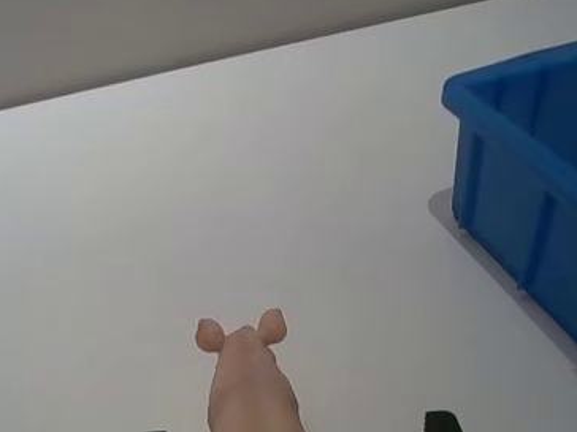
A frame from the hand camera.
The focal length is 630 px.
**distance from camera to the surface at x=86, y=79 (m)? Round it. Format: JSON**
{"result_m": 0.45}

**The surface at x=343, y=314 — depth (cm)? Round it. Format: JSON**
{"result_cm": 27}

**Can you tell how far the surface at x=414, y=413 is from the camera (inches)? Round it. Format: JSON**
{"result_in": 9}

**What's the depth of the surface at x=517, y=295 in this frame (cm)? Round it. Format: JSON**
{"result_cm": 27}

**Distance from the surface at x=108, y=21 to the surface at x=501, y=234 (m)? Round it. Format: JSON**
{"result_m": 0.31}

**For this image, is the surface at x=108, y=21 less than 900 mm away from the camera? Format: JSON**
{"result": true}

